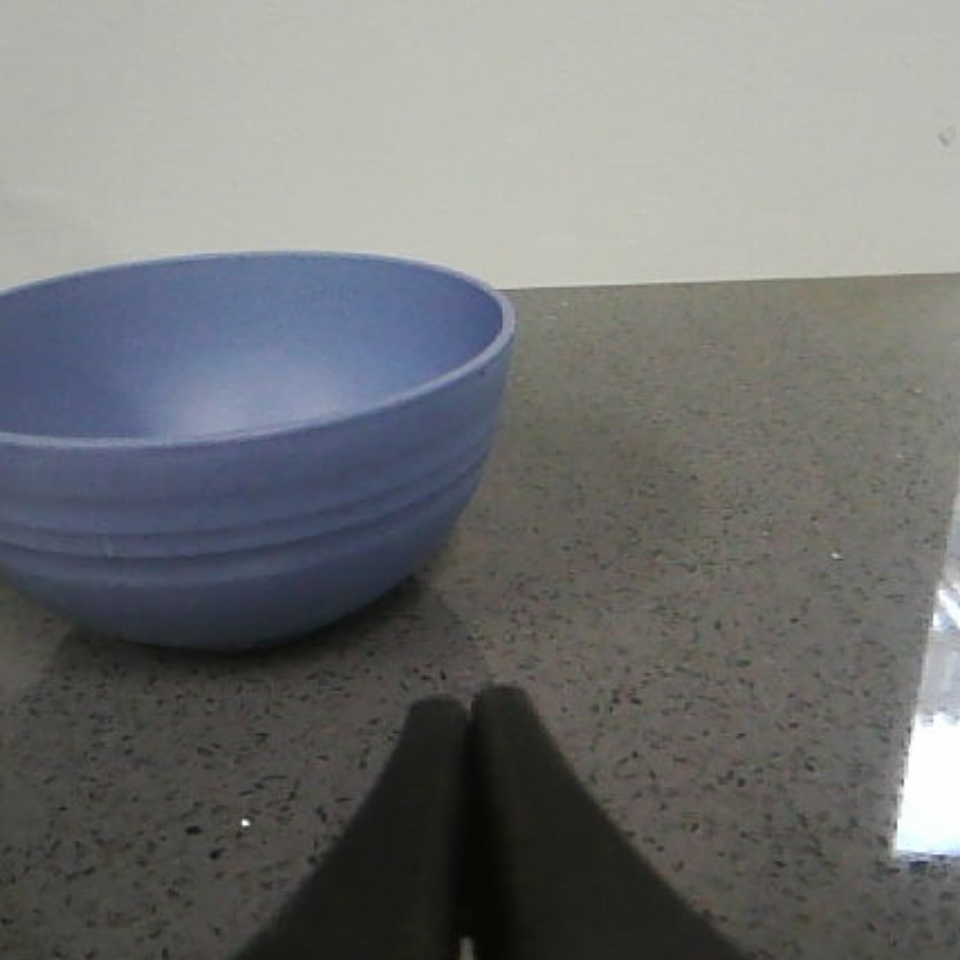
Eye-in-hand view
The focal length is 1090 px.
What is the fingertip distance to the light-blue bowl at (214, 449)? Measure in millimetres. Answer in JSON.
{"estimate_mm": 107}
